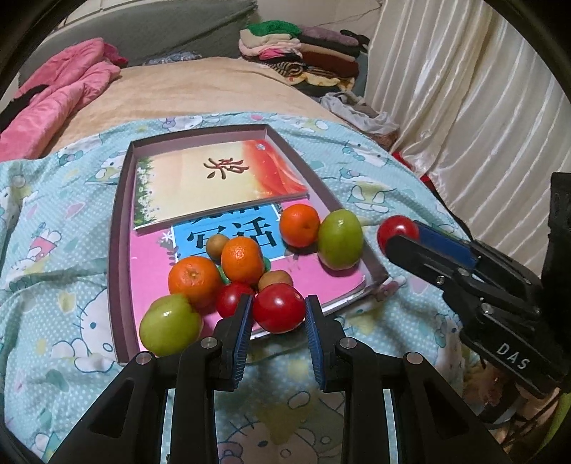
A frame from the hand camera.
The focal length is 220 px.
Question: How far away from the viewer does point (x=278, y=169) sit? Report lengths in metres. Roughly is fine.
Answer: It's about 0.28 metres away.

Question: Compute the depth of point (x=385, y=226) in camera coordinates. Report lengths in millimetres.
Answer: Looks like 127 millimetres.

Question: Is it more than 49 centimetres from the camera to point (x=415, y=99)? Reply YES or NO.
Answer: YES

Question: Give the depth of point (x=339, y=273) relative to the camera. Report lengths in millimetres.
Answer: Its depth is about 205 millimetres.

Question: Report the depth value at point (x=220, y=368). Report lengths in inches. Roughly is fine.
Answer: Maybe 3 inches.

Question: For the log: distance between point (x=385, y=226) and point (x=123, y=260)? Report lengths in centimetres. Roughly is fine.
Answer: roughly 21 centimetres

